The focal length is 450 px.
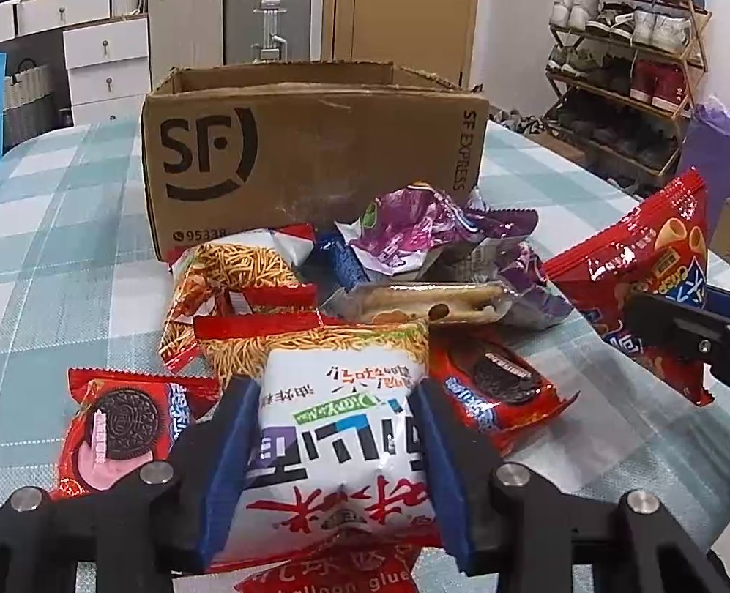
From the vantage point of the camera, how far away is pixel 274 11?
70.89 inches

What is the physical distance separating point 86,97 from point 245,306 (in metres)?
2.125

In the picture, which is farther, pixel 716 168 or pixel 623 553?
pixel 716 168

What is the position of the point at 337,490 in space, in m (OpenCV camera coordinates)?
(-0.006, 0.043, 0.094)

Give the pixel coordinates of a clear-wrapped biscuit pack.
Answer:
(422,304)

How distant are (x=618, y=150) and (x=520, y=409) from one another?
1976 millimetres

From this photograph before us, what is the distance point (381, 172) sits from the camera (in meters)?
0.295

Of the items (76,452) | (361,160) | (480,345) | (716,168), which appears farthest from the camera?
(716,168)

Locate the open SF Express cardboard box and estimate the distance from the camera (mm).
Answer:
(305, 157), 274 mm

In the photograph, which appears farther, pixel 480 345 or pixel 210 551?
pixel 480 345

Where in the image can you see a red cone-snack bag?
(642,267)

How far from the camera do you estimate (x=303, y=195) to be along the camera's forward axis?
29.0 cm

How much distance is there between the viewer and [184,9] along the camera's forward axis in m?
1.655

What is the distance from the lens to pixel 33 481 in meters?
0.157

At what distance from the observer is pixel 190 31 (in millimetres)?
1731

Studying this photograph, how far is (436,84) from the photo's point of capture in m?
0.331

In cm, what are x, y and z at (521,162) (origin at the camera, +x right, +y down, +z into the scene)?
(19.9, -16.6, 52.5)

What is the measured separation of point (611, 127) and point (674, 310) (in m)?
2.097

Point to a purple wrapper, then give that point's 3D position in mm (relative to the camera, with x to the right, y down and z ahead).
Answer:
(422, 230), at (29, -32, 221)

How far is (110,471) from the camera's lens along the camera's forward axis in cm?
13.3

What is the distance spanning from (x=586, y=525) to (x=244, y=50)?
2.253 meters
